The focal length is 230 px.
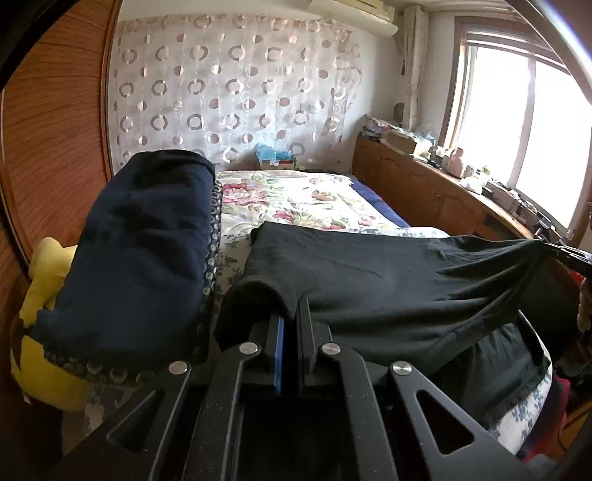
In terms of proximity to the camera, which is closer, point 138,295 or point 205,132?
point 138,295

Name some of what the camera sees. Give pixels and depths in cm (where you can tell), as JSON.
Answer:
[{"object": "yellow plush toy", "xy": [44, 296]}, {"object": "black garment", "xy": [370, 274], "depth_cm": 21.2}]

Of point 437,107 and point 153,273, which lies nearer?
point 153,273

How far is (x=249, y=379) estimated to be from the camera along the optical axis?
0.212 feet

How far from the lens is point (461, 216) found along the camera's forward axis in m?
1.141

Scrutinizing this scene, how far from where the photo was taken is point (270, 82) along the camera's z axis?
1464 millimetres

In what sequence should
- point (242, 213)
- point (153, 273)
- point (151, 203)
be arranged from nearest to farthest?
point (153, 273)
point (151, 203)
point (242, 213)

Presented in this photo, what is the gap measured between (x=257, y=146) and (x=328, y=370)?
195.8 centimetres

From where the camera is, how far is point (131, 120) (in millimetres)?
1280

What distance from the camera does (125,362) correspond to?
10.9 centimetres

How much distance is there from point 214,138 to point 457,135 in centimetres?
204.2

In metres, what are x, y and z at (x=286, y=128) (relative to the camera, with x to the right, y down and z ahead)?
(-0.026, -1.028, 1.748)

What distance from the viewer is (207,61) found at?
121.3 centimetres

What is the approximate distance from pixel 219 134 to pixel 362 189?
1.185m

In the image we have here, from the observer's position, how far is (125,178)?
22.7 cm

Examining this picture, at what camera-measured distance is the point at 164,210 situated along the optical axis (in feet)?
0.692

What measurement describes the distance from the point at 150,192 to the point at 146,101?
69.62 inches

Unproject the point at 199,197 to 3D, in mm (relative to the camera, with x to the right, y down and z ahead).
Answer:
(-101, -60, 238)
